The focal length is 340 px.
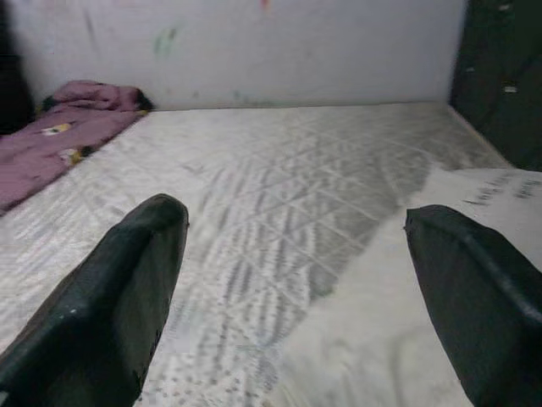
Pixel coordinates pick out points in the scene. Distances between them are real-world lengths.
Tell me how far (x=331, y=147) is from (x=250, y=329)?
66.5 centimetres

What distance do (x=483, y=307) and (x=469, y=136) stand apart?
1.130 m

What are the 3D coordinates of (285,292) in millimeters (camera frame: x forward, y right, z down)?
(583, 25, 155)

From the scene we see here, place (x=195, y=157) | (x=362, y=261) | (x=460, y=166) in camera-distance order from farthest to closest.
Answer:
1. (x=195, y=157)
2. (x=460, y=166)
3. (x=362, y=261)

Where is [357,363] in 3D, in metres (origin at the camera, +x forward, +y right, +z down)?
(0.351, 0.088, 0.165)

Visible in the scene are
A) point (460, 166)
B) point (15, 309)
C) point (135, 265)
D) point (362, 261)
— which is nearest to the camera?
point (135, 265)

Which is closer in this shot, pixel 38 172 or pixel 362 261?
pixel 362 261

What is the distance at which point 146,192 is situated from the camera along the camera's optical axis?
91.3cm

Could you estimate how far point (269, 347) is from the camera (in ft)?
1.636

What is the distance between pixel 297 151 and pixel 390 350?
767 millimetres

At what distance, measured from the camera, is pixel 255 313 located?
21.72 inches

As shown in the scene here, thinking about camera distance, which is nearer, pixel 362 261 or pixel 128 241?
pixel 128 241

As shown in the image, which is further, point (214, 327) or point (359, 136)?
point (359, 136)

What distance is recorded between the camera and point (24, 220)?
33.72 inches

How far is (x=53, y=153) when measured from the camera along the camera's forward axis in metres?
1.129

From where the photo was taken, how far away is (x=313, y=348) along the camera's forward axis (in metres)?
0.392

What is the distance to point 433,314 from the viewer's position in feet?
0.298

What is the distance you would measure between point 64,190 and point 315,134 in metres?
0.768

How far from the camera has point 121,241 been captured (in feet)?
0.226

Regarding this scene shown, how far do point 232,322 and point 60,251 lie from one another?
442 mm

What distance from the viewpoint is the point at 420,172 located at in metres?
0.885

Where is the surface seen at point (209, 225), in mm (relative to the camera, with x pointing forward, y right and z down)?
(761, -134, 56)

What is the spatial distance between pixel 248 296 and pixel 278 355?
120 millimetres
